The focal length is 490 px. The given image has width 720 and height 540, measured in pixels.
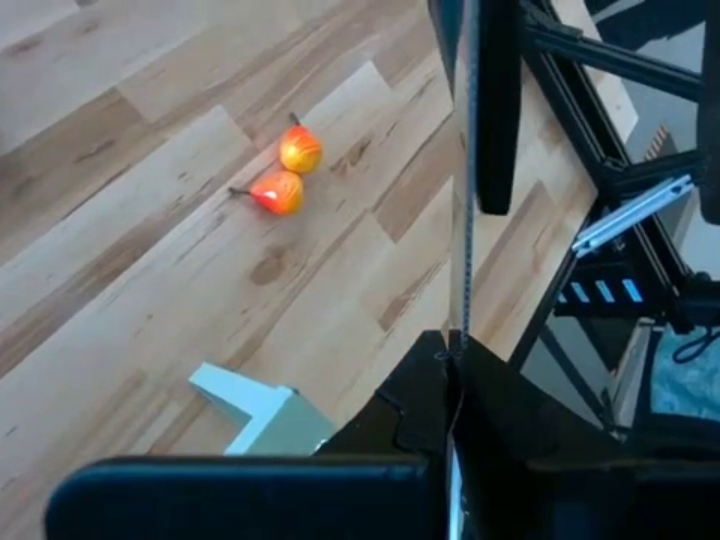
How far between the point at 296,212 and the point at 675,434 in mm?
2135

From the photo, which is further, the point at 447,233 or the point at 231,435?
the point at 447,233

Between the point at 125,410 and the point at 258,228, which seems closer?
the point at 125,410

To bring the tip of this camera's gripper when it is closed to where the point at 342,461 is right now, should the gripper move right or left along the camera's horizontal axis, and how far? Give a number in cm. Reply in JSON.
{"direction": "left", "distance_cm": 2.0}

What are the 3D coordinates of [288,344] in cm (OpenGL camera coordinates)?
(-5.3, -5.6, -36.8)

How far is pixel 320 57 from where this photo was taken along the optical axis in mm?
403

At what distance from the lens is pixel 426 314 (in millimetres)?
445

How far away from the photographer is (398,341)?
16.73 inches

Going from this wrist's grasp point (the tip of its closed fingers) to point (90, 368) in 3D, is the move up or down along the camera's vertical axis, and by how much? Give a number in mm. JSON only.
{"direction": "down", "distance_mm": 38}

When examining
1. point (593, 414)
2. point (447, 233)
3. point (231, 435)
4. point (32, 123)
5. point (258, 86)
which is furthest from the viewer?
point (593, 414)

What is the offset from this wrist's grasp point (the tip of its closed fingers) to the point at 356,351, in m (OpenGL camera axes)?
(-0.021, -0.047, -0.292)

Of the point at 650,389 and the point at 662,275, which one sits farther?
the point at 650,389

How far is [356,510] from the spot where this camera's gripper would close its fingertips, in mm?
75

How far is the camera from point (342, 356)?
393 mm

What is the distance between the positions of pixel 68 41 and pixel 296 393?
262 millimetres

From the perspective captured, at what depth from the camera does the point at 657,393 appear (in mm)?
2000

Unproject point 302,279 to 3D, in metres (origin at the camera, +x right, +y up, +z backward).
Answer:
(-0.044, -0.008, -0.379)

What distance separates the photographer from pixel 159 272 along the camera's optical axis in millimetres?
324

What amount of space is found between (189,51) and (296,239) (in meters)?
0.149

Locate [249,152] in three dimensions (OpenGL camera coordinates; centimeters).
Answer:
(-8.0, 8.6, -36.3)

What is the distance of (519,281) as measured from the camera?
0.518m

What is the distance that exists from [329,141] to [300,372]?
0.186m

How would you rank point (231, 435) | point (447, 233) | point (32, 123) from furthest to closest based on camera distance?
1. point (447, 233)
2. point (231, 435)
3. point (32, 123)

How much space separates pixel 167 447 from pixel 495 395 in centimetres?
29.9

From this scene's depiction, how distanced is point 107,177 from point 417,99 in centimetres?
27.8

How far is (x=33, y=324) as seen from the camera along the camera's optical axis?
0.936ft

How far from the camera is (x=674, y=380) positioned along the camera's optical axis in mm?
1982
